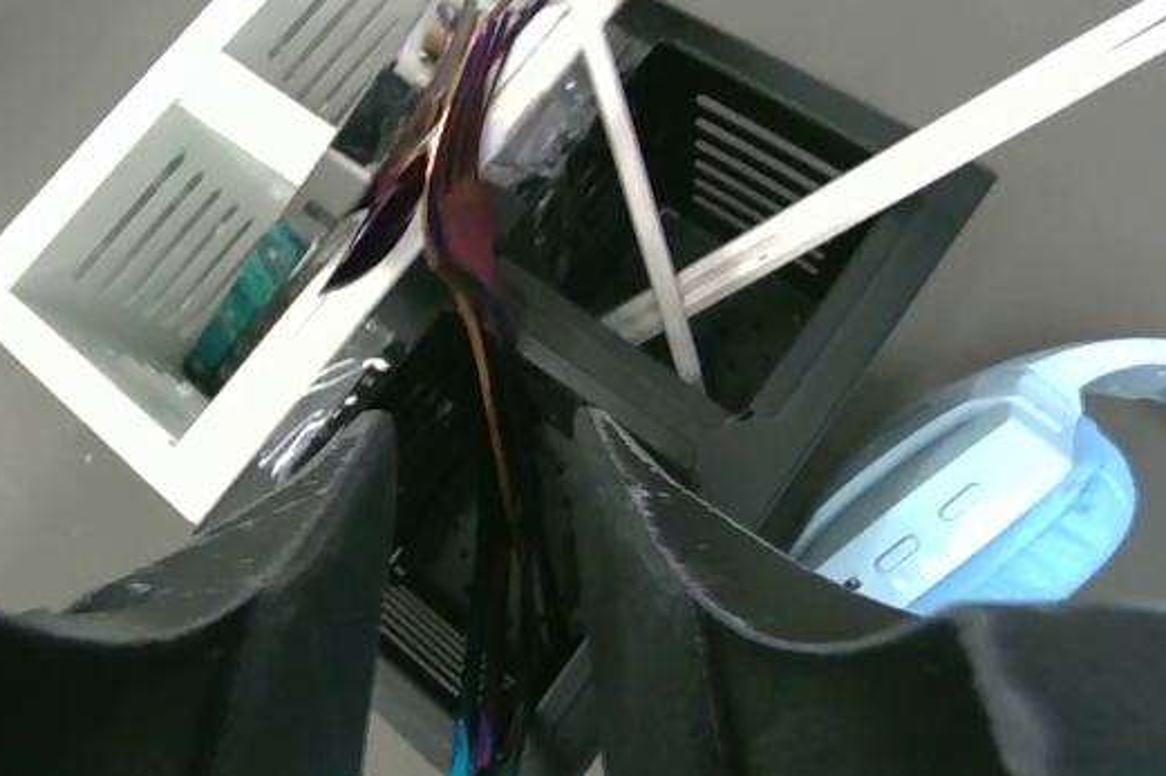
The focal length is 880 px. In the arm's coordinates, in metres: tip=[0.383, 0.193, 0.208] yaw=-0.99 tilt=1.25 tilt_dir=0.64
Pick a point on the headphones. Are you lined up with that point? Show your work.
Headphones: at (990, 495)
Spot straight below the gripper: (540, 509)
Offset right in the image ≈ 0.115 m
Offset up in the image ≈ 0.001 m
Image right, in the arm's axes = (cos(yaw), sin(yaw)) = (cos(-0.99), sin(-0.99)) = (0.549, -0.836)
Image up, in the arm's axes = (-sin(yaw), cos(yaw)) = (0.836, 0.549)
Move = offset right × image right + offset up × image up = 0.115 × (0.549, -0.836) + 0.001 × (0.836, 0.549) = (0.064, -0.096) m
Target = tip + move = (0.383, 0.193) + (0.064, -0.096) = (0.447, 0.097) m
Distance to move = √(0.064² + (-0.096)²) = 0.115 m
Lined up (within 0.02 m)? 0.115 ≥ 0.02, so no
